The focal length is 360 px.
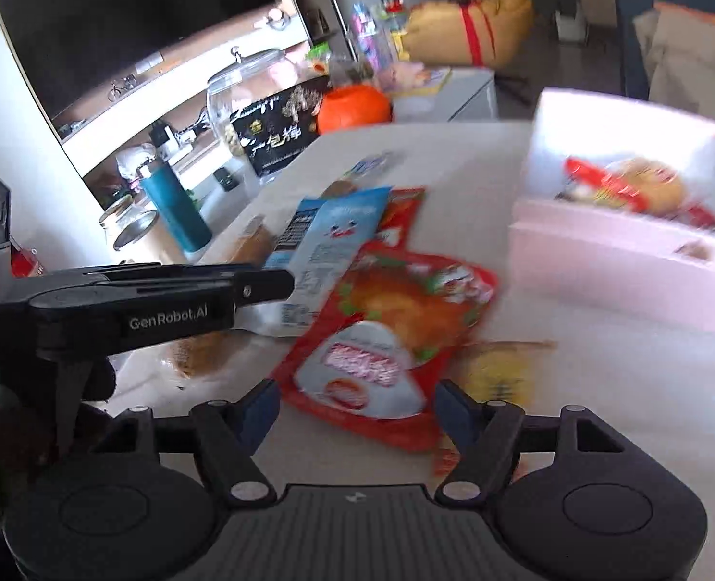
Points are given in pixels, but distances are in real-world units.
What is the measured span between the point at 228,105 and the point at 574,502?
900 mm

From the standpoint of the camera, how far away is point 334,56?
0.645 meters

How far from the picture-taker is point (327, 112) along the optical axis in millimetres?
624

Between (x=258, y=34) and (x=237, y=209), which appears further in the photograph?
(x=258, y=34)

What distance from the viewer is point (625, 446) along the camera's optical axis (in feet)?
0.203

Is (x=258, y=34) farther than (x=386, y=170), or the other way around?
(x=258, y=34)

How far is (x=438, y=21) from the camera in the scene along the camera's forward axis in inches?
50.79

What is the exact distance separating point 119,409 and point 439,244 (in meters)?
0.293

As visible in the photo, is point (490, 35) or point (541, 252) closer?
point (541, 252)

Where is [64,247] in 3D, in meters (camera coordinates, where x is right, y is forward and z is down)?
(-1.382, 1.269, -0.218)

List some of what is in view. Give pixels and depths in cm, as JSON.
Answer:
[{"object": "red pouch", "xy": [389, 333], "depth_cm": 19.2}, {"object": "yellow snack packet", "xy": [500, 371], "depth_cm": 17.1}]

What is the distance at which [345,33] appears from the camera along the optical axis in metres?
2.276

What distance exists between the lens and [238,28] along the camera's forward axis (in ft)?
5.432

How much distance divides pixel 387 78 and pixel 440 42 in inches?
32.06

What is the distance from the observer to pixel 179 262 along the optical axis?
0.495 meters

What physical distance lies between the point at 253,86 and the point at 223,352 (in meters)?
0.714

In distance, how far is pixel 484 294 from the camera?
20.5 centimetres

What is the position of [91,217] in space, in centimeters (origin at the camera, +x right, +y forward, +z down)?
(-127.1, 134.5, -35.9)
